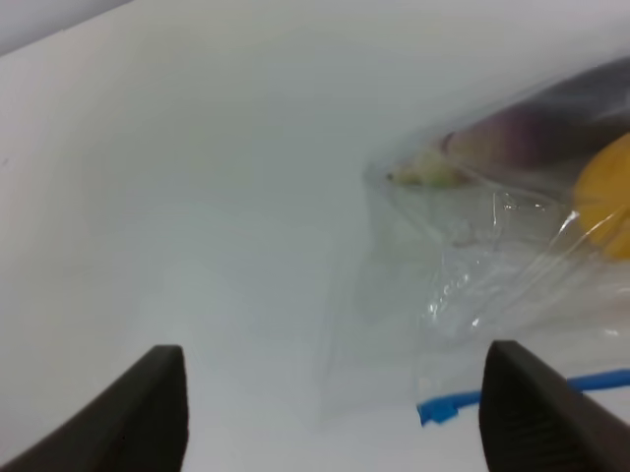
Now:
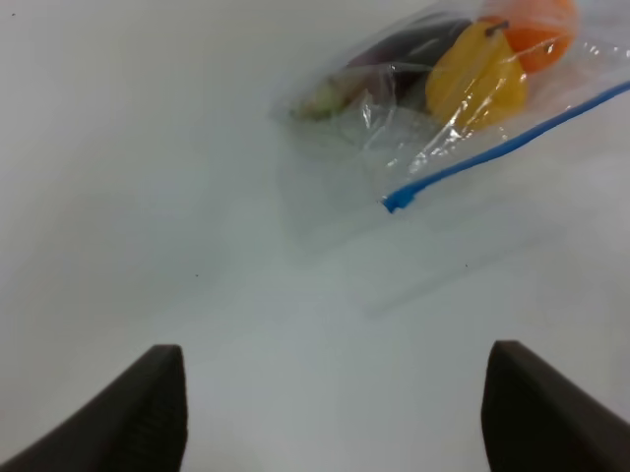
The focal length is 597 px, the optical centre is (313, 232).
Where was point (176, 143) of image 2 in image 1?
[231, 339]
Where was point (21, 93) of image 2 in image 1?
[27, 282]
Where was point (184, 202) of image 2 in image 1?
[260, 444]
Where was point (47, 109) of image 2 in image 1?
[63, 305]
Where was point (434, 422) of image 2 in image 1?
out of view
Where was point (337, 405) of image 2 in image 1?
out of view
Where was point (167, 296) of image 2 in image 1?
out of view
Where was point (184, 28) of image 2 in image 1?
[204, 132]
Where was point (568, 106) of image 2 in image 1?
out of view
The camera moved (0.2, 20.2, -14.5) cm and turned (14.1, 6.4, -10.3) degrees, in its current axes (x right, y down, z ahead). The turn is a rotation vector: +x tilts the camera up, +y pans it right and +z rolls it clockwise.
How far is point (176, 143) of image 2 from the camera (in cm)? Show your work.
In image 1: (231, 339)
Lens distortion: small
With the camera's turn undone = (231, 339) rotated by (-14.1, -6.4, 10.3) degrees = (119, 480)
Disparity in y = 480 - 143 = 337 px
Pixels from centre = 480 - 232 = 248 px
Depth = (focal length * move down - pixels from centre * move ahead) / disparity = (597 * 20.2 - 248 * (-14.5)) / 337 = (12059.4 - (-3596)) / 337 = 15655.4 / 337 = 46.5 cm
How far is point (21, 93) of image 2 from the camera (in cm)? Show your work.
In image 1: (27, 282)
Lens distortion: small
With the camera's turn undone = (27, 282) rotated by (-14.1, -6.4, 10.3) degrees = (-94, 378)
Disparity in y = 378 - 93 = 285 px
Pixels from centre = 378 - 232 = 146 px
Depth = (focal length * move down - pixels from centre * move ahead) / disparity = (597 * 20.2 - 146 * (-14.5)) / 285 = (12059.4 - (-2117)) / 285 = 14176.4 / 285 = 49.7 cm
